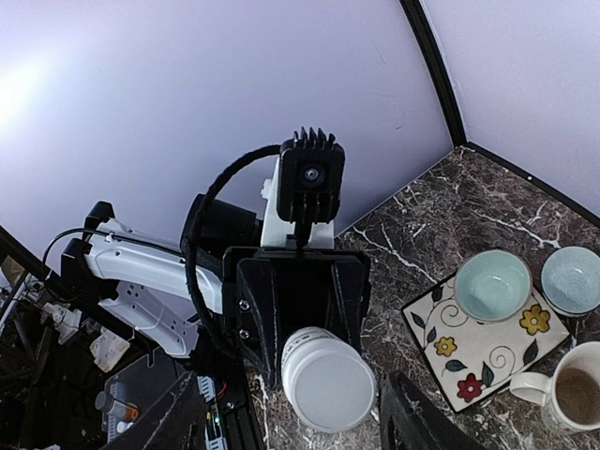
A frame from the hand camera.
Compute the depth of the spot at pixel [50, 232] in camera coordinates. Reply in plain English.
22.5 inches.
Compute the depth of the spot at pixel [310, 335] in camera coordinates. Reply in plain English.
5.2 inches.
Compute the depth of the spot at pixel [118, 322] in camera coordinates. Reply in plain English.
29.2 inches.
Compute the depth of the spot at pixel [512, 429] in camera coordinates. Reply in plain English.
11.7 inches.
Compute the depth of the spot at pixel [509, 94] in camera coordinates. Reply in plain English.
19.1 inches.
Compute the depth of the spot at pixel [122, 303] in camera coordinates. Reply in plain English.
15.9 inches.
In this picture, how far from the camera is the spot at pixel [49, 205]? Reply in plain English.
Depth: 21.4 inches.
